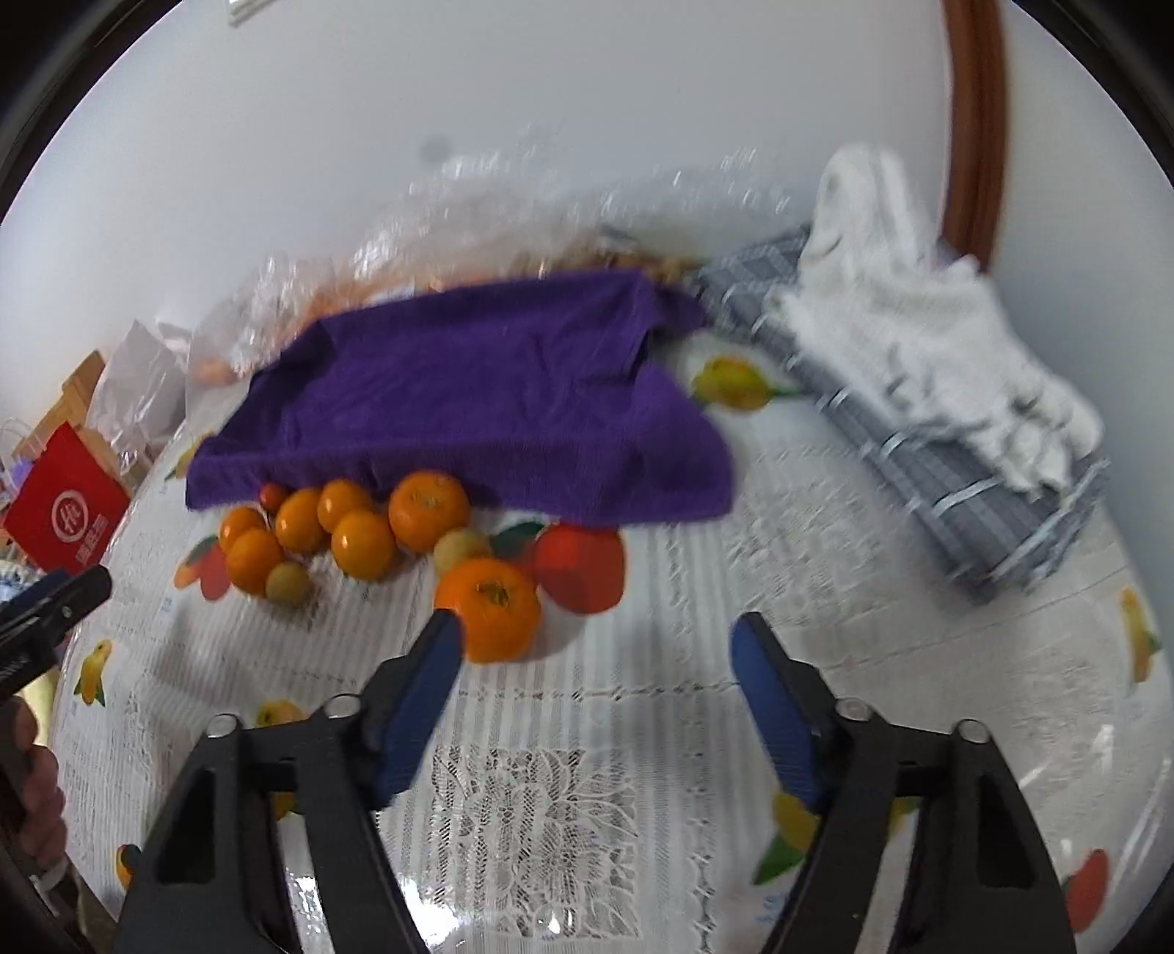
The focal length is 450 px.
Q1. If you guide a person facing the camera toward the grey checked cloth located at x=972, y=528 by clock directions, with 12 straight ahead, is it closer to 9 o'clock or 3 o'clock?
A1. 9 o'clock

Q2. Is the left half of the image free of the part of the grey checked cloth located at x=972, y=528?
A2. Yes

